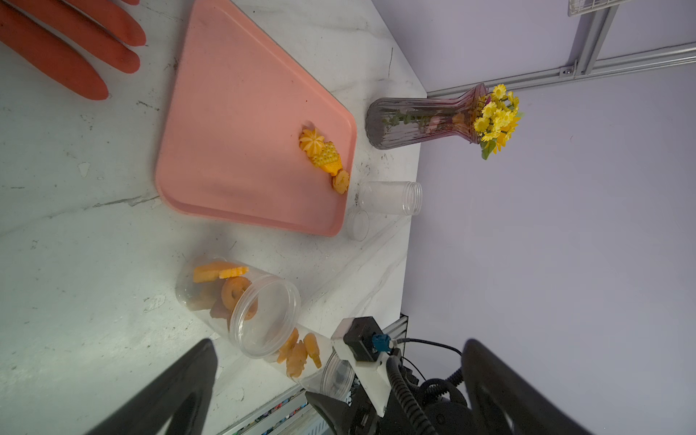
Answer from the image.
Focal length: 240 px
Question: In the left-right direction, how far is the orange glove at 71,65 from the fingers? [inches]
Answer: left by 7.8

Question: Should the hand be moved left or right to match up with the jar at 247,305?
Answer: left

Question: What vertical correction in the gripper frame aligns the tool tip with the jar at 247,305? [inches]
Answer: down by 2.4

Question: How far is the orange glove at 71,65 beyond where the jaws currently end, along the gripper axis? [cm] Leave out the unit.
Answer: 14.2

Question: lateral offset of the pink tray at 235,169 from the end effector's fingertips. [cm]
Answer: left by 13.0

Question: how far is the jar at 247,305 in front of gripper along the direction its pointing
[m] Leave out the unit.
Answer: 0.082

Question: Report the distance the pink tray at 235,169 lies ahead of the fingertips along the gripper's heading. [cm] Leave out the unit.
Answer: 22.8

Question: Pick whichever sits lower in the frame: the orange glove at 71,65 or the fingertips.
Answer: the fingertips

